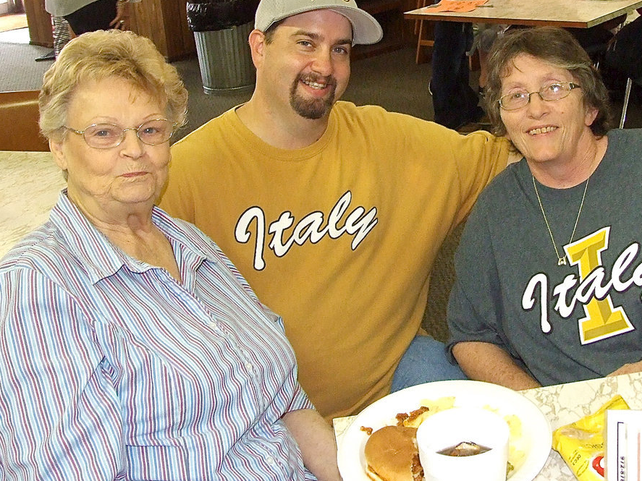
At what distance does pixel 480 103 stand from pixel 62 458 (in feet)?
15.5

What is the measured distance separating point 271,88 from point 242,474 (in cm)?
92

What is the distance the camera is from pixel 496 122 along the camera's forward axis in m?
1.85

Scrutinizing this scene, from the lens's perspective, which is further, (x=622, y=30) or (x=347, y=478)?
(x=622, y=30)

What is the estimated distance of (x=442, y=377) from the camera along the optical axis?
74.5 inches

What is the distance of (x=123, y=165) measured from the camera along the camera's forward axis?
1.44 m

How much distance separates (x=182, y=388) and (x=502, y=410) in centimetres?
49

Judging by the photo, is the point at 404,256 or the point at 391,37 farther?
the point at 391,37

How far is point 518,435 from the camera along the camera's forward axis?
1171 mm

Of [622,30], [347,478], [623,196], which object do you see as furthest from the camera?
[622,30]

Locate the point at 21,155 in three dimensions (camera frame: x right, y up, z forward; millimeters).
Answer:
(-912, 261, 2642)

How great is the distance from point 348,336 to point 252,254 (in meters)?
0.28

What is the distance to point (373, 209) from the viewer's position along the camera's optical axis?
1889 mm

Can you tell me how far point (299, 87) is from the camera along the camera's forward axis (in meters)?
1.92

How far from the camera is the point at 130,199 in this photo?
4.76ft

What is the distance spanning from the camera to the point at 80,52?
1.43 metres

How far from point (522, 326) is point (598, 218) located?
26cm

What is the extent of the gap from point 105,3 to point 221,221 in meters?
4.52

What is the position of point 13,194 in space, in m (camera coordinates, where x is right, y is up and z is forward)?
(-0.82, 0.12, 2.33)

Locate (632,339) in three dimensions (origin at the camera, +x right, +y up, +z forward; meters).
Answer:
(0.60, -0.19, 1.61)

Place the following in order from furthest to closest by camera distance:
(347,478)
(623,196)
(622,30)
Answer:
(622,30) > (623,196) > (347,478)

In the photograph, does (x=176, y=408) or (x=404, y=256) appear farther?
(x=404, y=256)

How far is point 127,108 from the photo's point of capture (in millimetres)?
1441
